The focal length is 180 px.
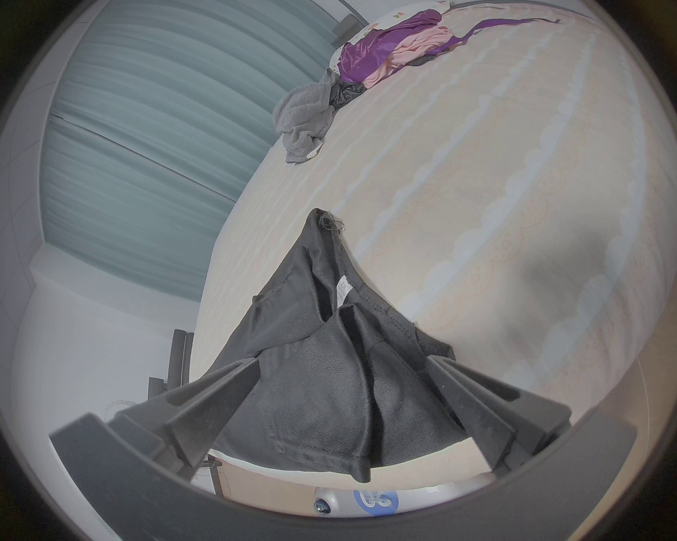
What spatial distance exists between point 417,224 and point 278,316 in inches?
6.71

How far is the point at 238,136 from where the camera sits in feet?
3.602

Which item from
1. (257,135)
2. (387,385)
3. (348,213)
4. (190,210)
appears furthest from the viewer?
(190,210)

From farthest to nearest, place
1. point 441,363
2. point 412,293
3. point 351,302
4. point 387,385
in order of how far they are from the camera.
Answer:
point 351,302, point 412,293, point 387,385, point 441,363

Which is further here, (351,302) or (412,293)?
(351,302)

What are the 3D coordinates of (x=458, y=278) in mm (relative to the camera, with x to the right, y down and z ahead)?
(74, 4, 100)

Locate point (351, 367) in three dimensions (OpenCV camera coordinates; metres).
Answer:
(0.009, 0.068, 0.120)

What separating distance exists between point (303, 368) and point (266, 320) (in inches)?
3.76

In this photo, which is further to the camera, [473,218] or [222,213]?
[222,213]

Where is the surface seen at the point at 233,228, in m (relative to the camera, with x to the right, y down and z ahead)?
(-0.506, -0.206, 0.797)

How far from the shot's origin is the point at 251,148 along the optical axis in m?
1.198

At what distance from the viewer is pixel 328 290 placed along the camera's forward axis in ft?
0.540

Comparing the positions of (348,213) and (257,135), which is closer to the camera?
(348,213)

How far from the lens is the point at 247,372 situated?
79 millimetres

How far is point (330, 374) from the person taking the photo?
128 millimetres

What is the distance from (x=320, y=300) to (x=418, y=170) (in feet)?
0.489

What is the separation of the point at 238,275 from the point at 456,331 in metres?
0.466

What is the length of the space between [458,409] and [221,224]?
1.970 m

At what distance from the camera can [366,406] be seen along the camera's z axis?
0.329 ft

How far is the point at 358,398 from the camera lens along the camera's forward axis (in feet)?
0.351

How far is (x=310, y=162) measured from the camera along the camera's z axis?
0.341 metres

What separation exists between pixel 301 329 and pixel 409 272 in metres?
0.109

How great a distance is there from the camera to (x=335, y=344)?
0.441 ft
